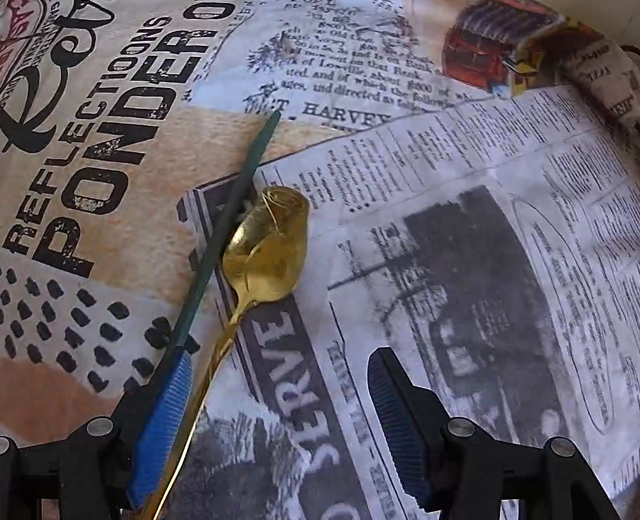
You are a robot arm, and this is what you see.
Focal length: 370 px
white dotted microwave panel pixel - not visible
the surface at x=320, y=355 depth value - 139 mm
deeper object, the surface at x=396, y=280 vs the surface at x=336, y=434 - the surface at x=396, y=280
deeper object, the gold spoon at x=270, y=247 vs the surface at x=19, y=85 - the surface at x=19, y=85
